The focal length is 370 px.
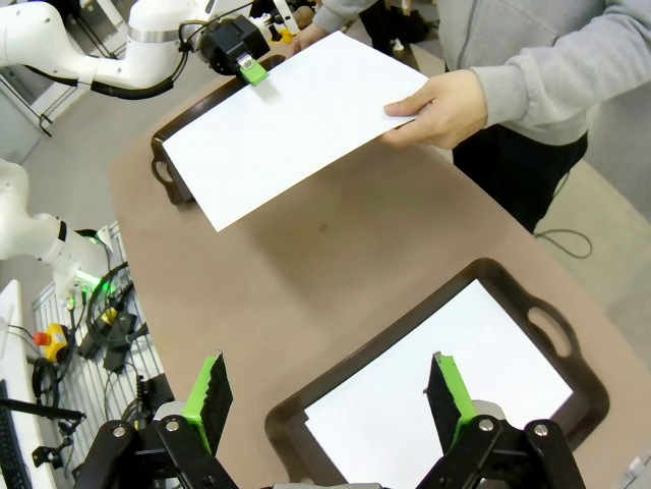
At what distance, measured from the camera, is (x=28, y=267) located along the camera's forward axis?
2181mm

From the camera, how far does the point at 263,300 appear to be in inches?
22.22

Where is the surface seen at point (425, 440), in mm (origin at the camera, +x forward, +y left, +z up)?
(413, -123, -234)

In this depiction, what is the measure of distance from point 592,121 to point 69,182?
369.3 centimetres

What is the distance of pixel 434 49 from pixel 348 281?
7.041ft

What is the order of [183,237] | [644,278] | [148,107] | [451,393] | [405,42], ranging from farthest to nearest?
[148,107]
[405,42]
[644,278]
[183,237]
[451,393]

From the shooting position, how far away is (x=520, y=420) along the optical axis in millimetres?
390

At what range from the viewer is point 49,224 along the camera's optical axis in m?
0.689

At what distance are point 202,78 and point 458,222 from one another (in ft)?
8.680

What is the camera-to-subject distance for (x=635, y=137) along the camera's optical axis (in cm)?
141.6

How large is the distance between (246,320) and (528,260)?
43.7 centimetres

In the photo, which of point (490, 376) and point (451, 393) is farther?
point (490, 376)

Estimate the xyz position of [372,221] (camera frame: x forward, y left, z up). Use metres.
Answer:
(0.574, -0.069, 0.053)

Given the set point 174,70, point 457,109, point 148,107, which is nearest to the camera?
point 457,109

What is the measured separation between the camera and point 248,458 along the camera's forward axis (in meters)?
0.461

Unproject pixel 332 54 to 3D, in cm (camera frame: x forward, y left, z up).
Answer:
(46.2, -0.5, 28.1)

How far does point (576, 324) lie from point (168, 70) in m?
0.758

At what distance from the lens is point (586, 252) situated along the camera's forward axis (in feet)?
4.162

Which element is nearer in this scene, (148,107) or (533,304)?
(533,304)

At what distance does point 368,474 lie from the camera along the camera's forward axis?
41.1 centimetres

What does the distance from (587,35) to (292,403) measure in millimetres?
612

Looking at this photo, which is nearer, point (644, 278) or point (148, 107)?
point (644, 278)

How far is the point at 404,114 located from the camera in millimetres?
380
